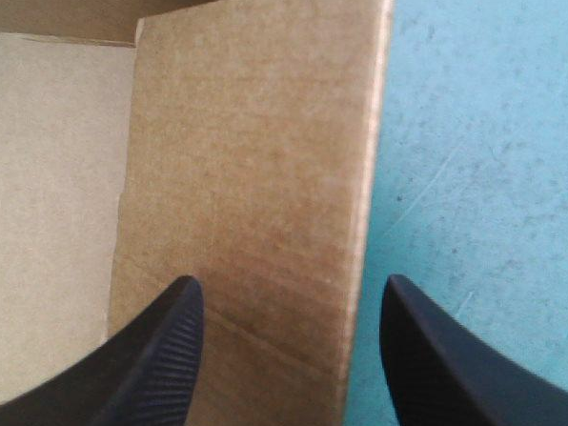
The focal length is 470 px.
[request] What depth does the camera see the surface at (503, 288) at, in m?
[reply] approx. 0.201 m
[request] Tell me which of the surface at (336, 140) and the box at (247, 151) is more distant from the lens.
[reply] the box at (247, 151)
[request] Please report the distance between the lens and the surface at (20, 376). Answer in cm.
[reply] approx. 23.4 cm
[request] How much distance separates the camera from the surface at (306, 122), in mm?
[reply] approx. 104 mm
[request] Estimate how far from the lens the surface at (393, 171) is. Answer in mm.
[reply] approx. 204 mm
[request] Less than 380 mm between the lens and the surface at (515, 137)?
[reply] yes
